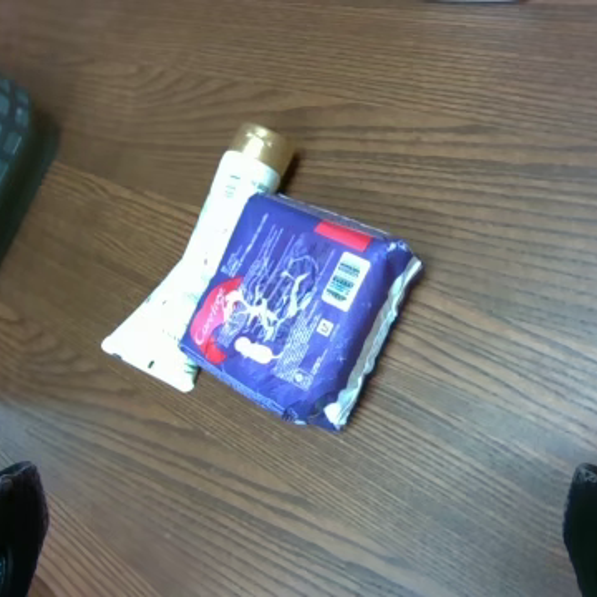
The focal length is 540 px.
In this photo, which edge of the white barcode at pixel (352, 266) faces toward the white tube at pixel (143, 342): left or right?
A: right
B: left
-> B
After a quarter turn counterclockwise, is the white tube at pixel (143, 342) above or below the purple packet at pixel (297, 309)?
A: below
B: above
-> A
